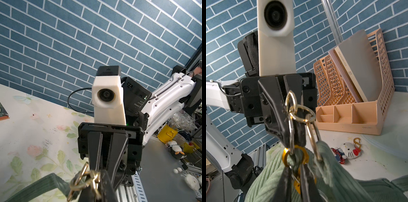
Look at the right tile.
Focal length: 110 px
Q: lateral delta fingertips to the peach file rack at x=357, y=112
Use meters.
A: 0.250 right
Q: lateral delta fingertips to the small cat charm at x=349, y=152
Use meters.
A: 0.174 right
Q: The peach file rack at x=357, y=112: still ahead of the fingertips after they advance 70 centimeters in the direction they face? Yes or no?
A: no
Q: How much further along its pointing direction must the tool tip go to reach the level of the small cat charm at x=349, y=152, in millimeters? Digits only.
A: 197
